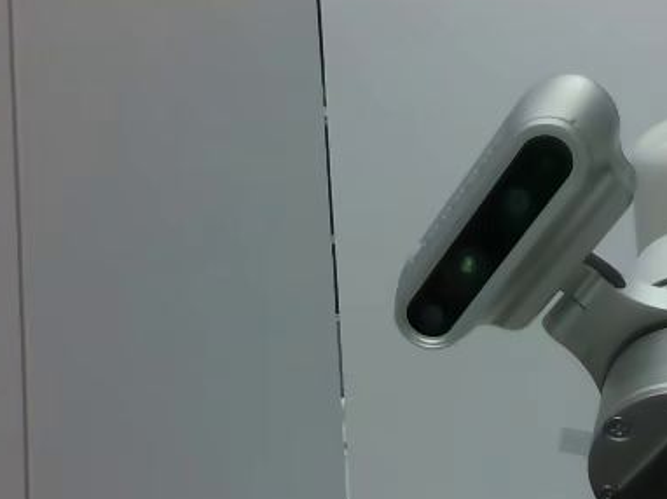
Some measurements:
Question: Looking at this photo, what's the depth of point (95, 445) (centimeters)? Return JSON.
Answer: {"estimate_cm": 59.9}

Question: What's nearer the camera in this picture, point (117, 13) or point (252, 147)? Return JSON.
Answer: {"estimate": "point (117, 13)"}

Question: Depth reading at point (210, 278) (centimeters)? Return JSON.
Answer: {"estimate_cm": 73.7}

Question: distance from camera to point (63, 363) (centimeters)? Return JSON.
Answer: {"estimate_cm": 58.2}

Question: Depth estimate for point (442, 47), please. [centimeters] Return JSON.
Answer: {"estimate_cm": 90.4}

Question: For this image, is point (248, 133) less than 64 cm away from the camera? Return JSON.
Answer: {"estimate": false}

